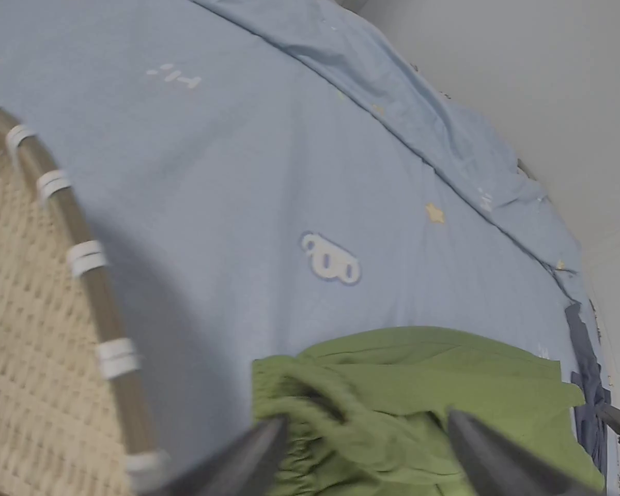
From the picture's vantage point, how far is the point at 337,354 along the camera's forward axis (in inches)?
6.20

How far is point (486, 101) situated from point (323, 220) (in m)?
1.442

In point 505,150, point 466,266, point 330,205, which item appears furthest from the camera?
point 505,150

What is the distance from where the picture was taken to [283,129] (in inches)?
10.07

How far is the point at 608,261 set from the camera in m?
0.710

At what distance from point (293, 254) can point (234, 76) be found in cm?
21.7

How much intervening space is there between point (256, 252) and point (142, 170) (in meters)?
0.095

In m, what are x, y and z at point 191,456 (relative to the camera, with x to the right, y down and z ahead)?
(-0.061, 0.094, 0.101)

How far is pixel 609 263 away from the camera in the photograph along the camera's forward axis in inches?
27.73

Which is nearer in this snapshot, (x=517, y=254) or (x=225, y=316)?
(x=225, y=316)

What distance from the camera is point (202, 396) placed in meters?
0.119

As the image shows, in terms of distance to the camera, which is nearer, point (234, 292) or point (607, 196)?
point (234, 292)

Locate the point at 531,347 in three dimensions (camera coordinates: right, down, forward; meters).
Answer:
(0.327, 0.145, 0.294)

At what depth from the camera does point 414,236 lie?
269 mm

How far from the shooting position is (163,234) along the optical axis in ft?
0.502

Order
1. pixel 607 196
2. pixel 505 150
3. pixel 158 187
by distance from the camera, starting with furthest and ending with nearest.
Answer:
pixel 607 196, pixel 505 150, pixel 158 187

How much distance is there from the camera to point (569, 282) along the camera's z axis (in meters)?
0.519

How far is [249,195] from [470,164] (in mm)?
403

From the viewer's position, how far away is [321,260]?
19.7 cm

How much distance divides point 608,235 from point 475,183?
1125 millimetres

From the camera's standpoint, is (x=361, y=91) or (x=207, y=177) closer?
(x=207, y=177)

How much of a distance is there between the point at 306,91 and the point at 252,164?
17.2 centimetres

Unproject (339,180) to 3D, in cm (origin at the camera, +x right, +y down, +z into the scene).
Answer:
(2.7, -6.6, 25.6)
